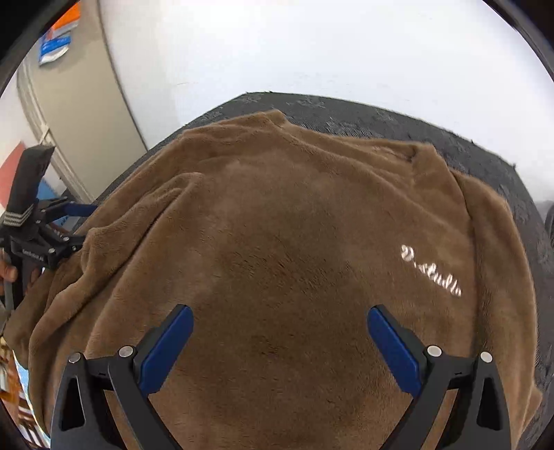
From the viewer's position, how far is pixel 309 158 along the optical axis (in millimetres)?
232

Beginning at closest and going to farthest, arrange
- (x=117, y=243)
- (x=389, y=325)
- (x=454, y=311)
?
1. (x=389, y=325)
2. (x=454, y=311)
3. (x=117, y=243)

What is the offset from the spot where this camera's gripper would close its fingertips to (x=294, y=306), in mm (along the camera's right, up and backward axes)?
(9, -8, -7)

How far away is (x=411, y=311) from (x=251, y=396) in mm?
120

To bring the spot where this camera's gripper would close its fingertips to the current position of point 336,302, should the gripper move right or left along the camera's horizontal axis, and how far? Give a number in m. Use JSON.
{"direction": "right", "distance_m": 0.037}

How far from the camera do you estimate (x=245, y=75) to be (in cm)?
49.9

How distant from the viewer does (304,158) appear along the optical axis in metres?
0.233

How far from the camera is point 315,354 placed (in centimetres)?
11.6

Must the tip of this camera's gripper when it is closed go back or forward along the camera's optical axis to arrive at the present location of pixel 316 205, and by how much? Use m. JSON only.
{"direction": "forward", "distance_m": 0.059}

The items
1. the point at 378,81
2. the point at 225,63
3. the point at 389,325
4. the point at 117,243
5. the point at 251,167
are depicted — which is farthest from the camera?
the point at 225,63

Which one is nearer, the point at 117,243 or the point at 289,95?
the point at 117,243

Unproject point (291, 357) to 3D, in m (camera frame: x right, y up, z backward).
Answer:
(0.007, -0.072, -0.116)

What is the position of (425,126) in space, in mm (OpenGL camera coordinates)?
(336, 262, -359)

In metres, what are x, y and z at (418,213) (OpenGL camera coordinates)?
(0.133, 0.025, -0.175)

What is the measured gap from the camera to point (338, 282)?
14.4 centimetres

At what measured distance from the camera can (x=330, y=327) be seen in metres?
0.126

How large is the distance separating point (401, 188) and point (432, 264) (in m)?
0.091

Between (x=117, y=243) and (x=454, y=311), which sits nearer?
(x=454, y=311)

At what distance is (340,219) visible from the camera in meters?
0.177

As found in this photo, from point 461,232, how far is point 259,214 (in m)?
0.200

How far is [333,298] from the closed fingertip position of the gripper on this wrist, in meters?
0.036

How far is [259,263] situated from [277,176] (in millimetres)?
104

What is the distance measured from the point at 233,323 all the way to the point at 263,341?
0.023m

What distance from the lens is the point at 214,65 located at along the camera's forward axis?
1.608ft

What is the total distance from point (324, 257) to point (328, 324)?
1.99 inches

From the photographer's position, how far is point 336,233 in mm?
169

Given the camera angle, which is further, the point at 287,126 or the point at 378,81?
the point at 378,81
